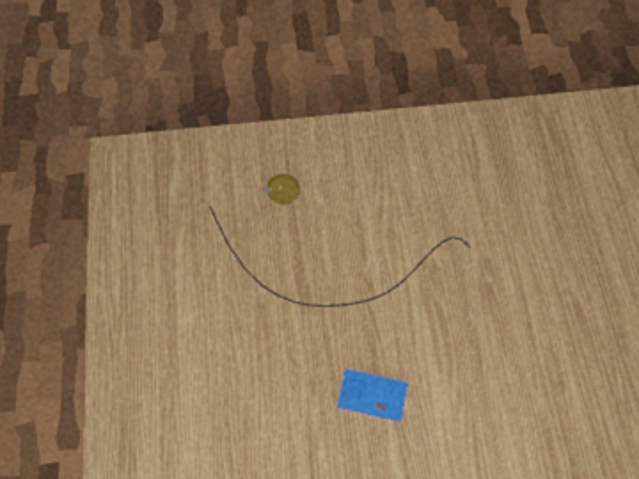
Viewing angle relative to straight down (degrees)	24 deg
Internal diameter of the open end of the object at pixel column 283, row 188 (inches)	1.9 in
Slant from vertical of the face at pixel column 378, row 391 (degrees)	90 deg
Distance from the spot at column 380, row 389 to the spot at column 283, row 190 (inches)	13.2 in
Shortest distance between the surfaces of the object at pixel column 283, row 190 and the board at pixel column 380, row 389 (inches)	10.4 in
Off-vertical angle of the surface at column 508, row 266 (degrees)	90 deg
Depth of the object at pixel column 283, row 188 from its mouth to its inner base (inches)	0.3 in
